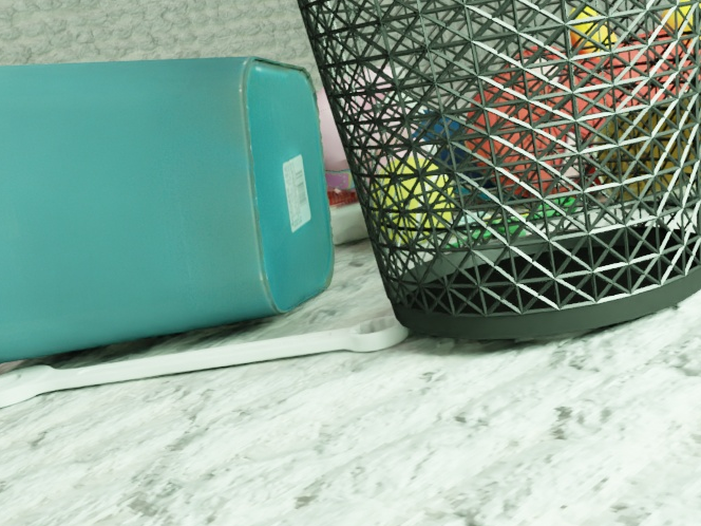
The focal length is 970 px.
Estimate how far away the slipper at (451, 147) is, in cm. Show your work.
Edges: (380, 170), (529, 154)
True span across the line of sight ≈ 14.1 cm
Span in pixels = √((529 − 380)² + (170 − 154)²) = 150 px
Depth = focal length × true span / span in pixels = 970 × 14.1 / 150 = 91.2 cm
